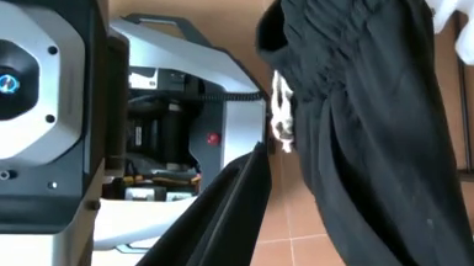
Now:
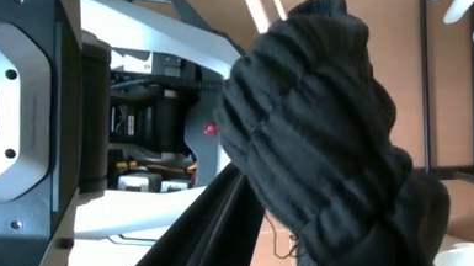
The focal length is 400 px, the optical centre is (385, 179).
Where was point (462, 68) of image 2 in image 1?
[450, 80]
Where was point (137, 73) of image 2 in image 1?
[143, 89]
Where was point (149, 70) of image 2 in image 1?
[155, 86]
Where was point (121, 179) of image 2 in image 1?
[128, 190]
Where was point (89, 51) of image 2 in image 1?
[113, 42]
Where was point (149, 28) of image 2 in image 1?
[155, 47]
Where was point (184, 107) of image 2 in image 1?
[187, 121]
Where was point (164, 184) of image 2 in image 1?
[169, 194]
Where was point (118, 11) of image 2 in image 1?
[126, 32]
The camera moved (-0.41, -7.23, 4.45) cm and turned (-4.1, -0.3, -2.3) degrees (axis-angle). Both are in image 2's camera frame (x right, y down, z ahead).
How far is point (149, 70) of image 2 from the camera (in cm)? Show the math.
In image 1: (155, 86)
Lens distortion: small
With the camera's turn undone = (155, 86) rotated by (4.1, 0.3, 2.3) degrees = (158, 46)
Parallax in y = 46 − 70 = -24 px
Pixels from centre = 46 − 179 = -133 px
Depth = (focal length × move down − pixels from centre × move ahead) ÷ parallax = (400 × (-7.23) − (-133) × 4.45) ÷ (-24) = (-2892 − (-591.85)) ÷ (-24) = -2300.15 ÷ (-24) = 95.8 cm
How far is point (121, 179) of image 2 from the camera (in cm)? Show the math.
In image 1: (128, 190)
Lens distortion: small
With the camera's turn undone = (128, 190) rotated by (4.1, 0.3, 2.3) degrees = (131, 151)
Parallax in y = 151 − 179 = -28 px
Pixels from centre = 151 − 179 = -28 px
Depth = (focal length × move down − pixels from centre × move ahead) ÷ parallax = (400 × (-7.23) − (-28) × 4.45) ÷ (-28) = (-2892 − (-124.6)) ÷ (-28) = -2767.4 ÷ (-28) = 98.8 cm
